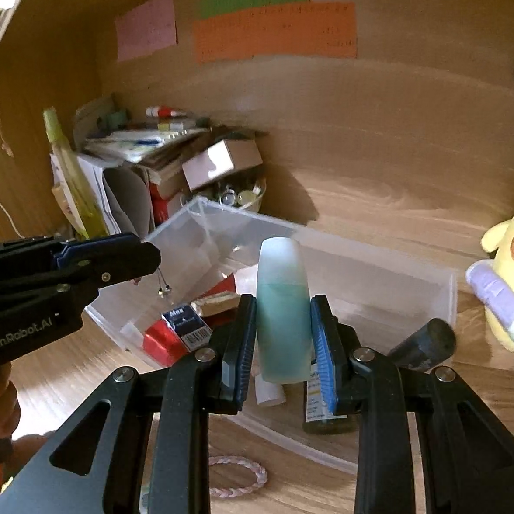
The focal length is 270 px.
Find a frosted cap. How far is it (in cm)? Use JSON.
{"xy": [281, 265], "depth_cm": 12.8}
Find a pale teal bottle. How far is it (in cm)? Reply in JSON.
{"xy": [284, 330], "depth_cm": 10.9}
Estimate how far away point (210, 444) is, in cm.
15.5
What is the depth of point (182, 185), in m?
0.331
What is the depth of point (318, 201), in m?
0.349
